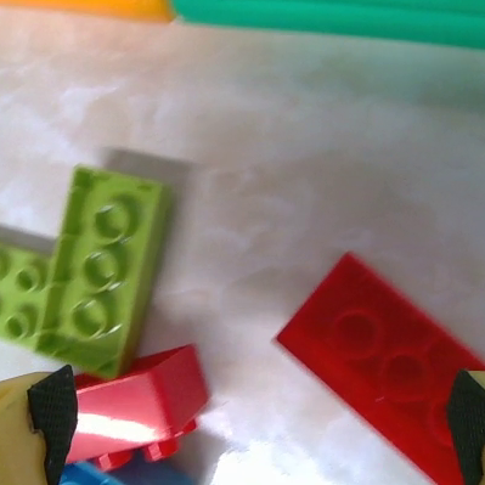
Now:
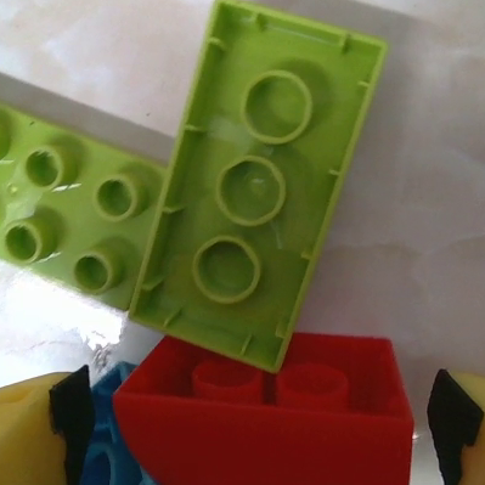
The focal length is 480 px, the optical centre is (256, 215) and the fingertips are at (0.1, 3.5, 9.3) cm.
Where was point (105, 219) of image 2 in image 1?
[20, 294]
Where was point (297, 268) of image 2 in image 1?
[126, 313]
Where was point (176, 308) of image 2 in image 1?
[64, 345]
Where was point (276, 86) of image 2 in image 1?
[110, 210]
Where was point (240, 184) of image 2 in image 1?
[92, 267]
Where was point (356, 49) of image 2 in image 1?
[147, 187]
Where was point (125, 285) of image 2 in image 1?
[34, 333]
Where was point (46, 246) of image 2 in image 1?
out of view
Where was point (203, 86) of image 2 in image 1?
[71, 214]
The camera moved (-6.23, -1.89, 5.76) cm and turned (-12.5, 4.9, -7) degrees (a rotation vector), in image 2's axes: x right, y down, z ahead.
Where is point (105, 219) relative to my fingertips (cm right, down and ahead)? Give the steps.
In image 1: (20, 294)
Lens distortion: small
Corrected for the turn = (20, 294) rotated by (12.5, -4.9, 7) degrees = (-34, 157)
Shift in x = -34 − 105 = -139 px
Pixels from centre = -34 − 256 = -290 px
Depth = (focal length × move right − pixels from centre × move ahead) ÷ shift = (480 × (-6.23) − (-290) × 5.76) ÷ (-139) = (-2990.4 − (-1670.4)) ÷ (-139) = -1320 ÷ (-139) = 9.5 cm
Right of the camera = (x − centre x) × depth ÷ focal length = (105 − 256) × 9.5 ÷ 480 = -3.0 cm
Down from the camera = (y − centre y) × depth ÷ focal length = (219 − 215) × 9.5 ÷ 480 = 0.1 cm
Offset = (right, down, depth) − fingertips = (-3.0, 0.1, 9.5) − (0.1, 3.5, 9.3) = (-3.1, -3.4, 0.2) cm
Would closing now pinch that exact spot? no
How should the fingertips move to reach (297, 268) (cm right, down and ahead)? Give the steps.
In image 1: (126, 313)
Lens distortion: small
Corrected for the turn = (126, 313) rotated by (12.5, -4.9, 7) degrees = (79, 189)
Shift in x = 79 − 297 = -218 px
Pixels from centre = 79 − 256 = -177 px
Depth = (focal length × move right − pixels from centre × move ahead) ÷ shift = (480 × (-6.23) − (-177) × 5.76) ÷ (-218) = (-2990.4 − (-1019.52)) ÷ (-218) = -1970.88 ÷ (-218) = 9.0 cm
Right of the camera = (x − centre x) × depth ÷ focal length = (297 − 256) × 9.0 ÷ 480 = 0.8 cm
Down from the camera = (y − centre y) × depth ÷ focal length = (268 − 215) × 9.0 ÷ 480 = 1.0 cm
Offset = (right, down, depth) − fingertips = (0.8, 1.0, 9.0) − (0.1, 3.5, 9.3) = (0.7, -2.5, -0.3) cm
Would closing now pinch that exact spot? no
